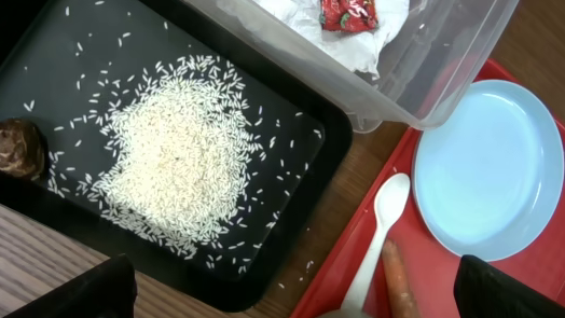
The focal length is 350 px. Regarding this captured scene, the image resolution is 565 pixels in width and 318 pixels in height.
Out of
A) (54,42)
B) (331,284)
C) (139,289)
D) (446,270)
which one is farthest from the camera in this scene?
(446,270)

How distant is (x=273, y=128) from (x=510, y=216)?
0.280 meters

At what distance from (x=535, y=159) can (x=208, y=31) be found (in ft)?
1.205

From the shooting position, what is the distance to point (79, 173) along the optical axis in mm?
284

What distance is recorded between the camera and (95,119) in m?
0.283

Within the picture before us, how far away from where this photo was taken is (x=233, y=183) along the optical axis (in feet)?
1.014

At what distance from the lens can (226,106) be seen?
304 mm

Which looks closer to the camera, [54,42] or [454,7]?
[54,42]

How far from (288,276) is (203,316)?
8.3 cm

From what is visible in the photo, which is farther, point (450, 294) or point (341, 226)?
point (450, 294)

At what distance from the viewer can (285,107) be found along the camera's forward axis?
314mm

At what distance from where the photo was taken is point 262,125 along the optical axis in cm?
31.2

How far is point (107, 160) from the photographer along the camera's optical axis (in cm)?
28.7

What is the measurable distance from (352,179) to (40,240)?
268mm

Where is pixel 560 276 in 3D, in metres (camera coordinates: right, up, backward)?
(0.329, -0.139, -0.399)

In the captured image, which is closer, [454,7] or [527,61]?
[454,7]

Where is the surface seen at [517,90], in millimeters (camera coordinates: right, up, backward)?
(244, 72, -349)

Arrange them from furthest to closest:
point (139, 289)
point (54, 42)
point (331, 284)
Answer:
1. point (331, 284)
2. point (139, 289)
3. point (54, 42)

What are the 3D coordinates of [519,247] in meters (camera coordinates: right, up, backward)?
(0.251, -0.094, -0.358)

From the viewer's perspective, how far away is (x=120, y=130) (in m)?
0.287

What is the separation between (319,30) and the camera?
296mm

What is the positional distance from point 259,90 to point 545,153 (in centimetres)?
32.0

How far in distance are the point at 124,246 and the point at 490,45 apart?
0.310 meters
